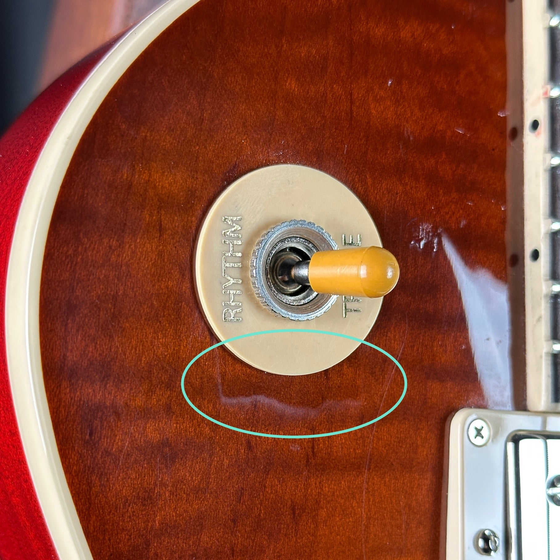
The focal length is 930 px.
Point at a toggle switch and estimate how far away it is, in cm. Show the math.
Position in the image: (291, 269)
Opposite edges: (269, 166), (311, 373)
Apparent span = √((311 − 269)² + (373 − 166)²) = 211 px
Real span ≈ 3.5 cm
Distance from the camera = focal length × real span ÷ apparent span = 930 × 3.5 ÷ 211 = 15.4 cm
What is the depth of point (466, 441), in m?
0.167
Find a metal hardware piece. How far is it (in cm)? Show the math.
Position in the image: (286, 256)
Opposite edges: (290, 220), (290, 318)
Apparent span = 318 − 220 = 98 px
Real span ≈ 1.6 cm
Distance from the camera = focal length × real span ÷ apparent span = 930 × 1.6 ÷ 98 = 15.2 cm
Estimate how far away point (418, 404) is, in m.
0.169
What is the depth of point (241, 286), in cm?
15.2
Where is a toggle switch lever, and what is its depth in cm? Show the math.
Position in the image: (348, 272)
Opposite edges: (290, 272), (398, 272)
Apparent span = 398 − 290 = 108 px
Real span ≈ 1.7 cm
Distance from the camera = focal length × real span ÷ apparent span = 930 × 1.7 ÷ 108 = 14.6 cm
